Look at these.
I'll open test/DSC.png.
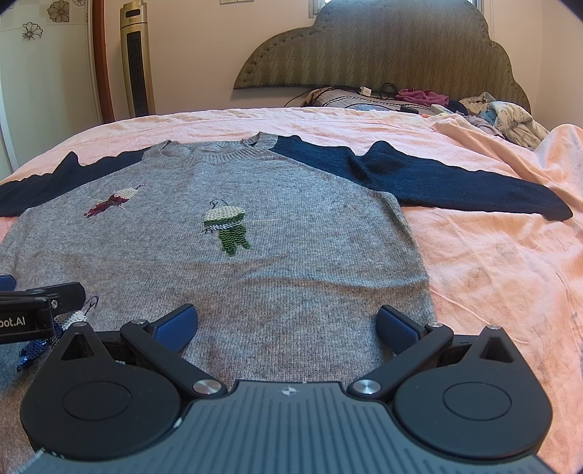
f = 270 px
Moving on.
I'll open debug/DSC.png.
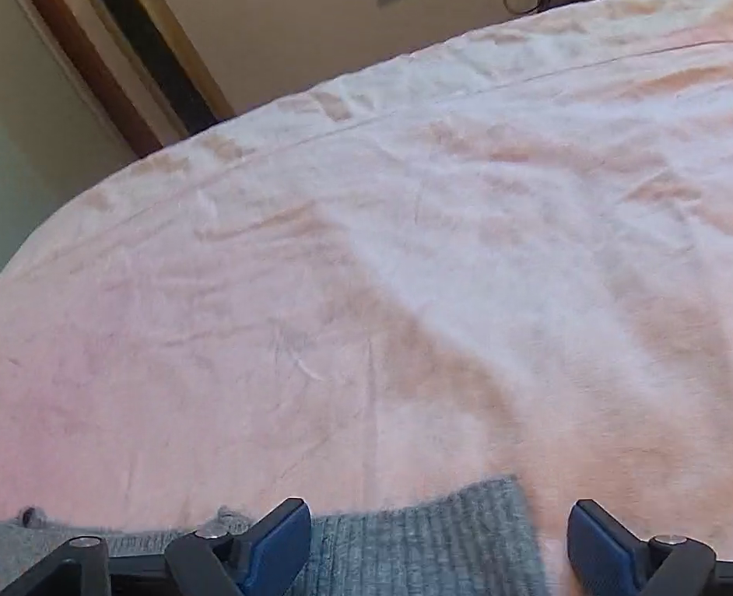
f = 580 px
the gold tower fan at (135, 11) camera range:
104 centimetres
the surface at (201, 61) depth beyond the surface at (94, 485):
92 centimetres
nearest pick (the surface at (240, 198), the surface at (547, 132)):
the surface at (547, 132)
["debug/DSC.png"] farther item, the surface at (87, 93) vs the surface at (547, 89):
the surface at (87, 93)
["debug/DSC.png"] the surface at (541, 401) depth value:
18 centimetres
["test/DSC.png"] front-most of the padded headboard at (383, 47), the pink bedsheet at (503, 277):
the pink bedsheet
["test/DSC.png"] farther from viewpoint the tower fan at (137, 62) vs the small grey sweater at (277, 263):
the tower fan
